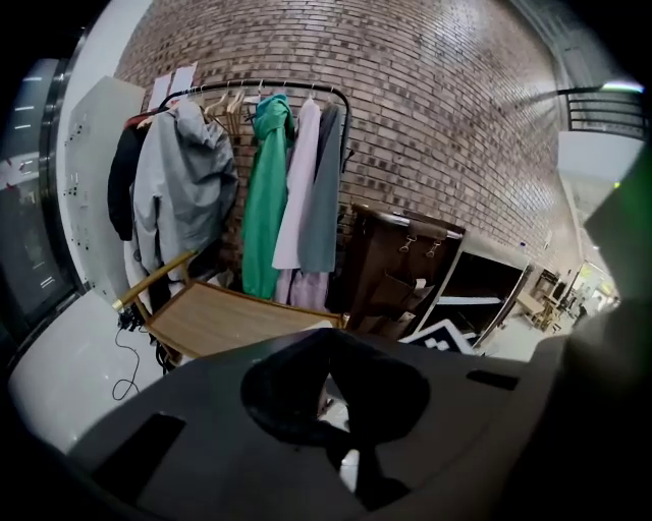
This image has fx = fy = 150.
* **green garment (x, y):** (267, 193)
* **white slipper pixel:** no white slipper visible
